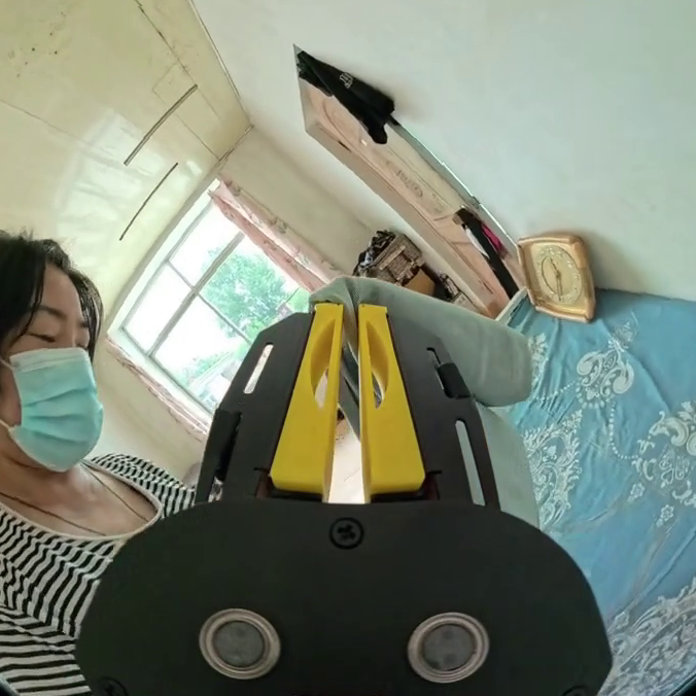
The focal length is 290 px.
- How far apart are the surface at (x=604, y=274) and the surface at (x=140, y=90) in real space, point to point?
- Taking depth into account, the surface at (x=604, y=274) and the surface at (x=140, y=90) are 308.4 centimeters apart.
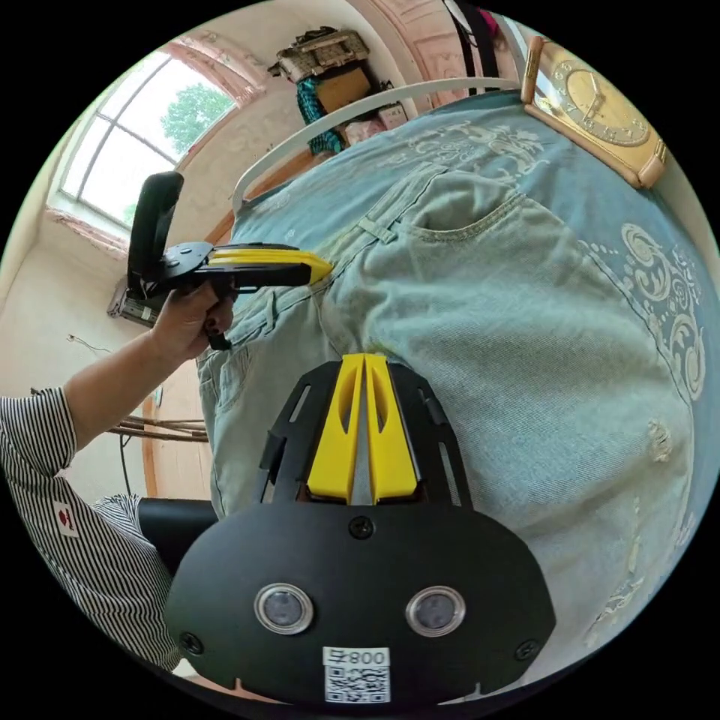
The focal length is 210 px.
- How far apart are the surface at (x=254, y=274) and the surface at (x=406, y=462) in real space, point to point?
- Taking depth into account, the surface at (x=254, y=274) and the surface at (x=406, y=462) are 18.4 centimeters apart.
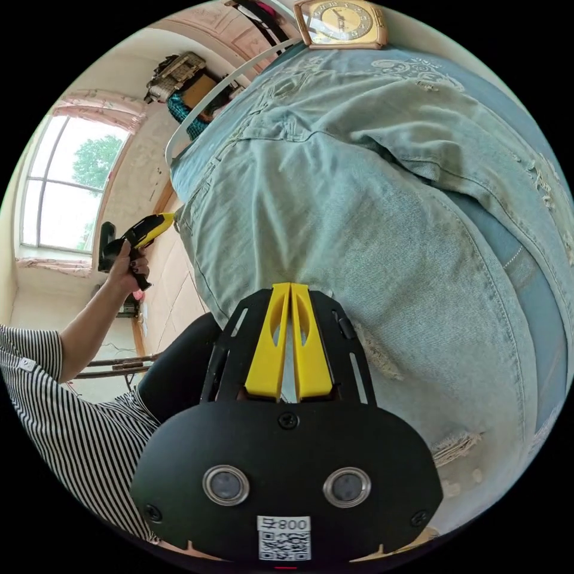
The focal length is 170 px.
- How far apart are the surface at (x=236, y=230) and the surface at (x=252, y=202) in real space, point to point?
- Taking depth into account, the surface at (x=236, y=230) and the surface at (x=252, y=202) are 4.5 centimeters apart.
